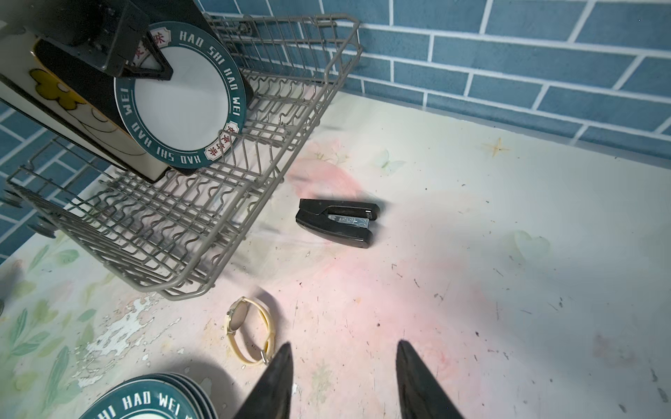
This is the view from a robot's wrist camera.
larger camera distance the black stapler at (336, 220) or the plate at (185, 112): the plate
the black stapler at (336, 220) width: 4.8cm
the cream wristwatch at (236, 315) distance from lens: 26.7cm
